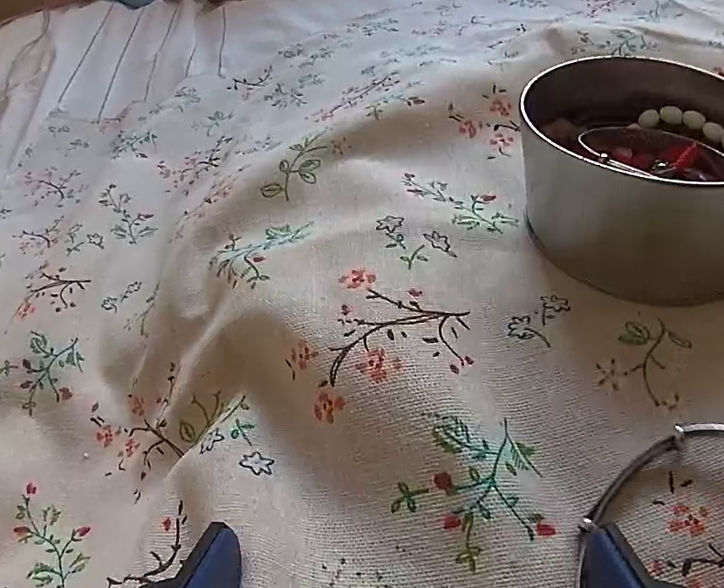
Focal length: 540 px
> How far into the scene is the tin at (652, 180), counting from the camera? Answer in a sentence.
Along the camera's viewing axis, the tin at (652, 180) is 13 cm out.
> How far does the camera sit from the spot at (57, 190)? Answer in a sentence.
From the lens, the spot at (57, 190) is about 43 cm away.
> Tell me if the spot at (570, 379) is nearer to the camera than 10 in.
yes
